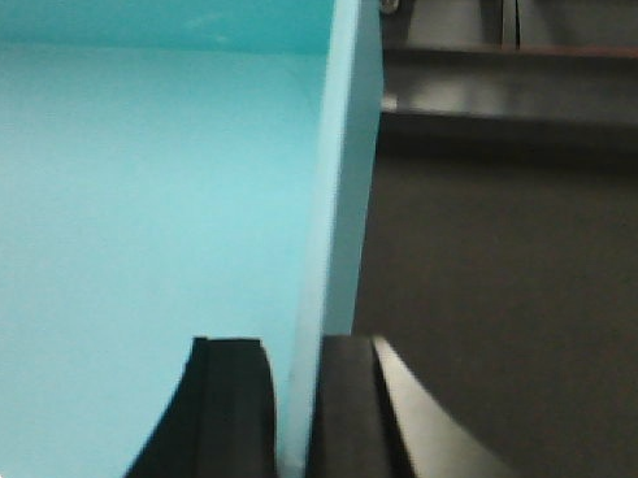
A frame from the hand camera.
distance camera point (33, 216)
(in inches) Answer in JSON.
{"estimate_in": 8.6}
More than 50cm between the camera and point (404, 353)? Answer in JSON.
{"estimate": true}
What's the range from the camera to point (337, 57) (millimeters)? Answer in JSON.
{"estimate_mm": 129}
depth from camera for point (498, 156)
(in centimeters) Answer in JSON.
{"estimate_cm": 81.6}
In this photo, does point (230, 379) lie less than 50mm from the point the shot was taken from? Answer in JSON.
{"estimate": false}
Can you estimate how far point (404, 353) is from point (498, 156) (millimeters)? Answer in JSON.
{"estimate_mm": 304}
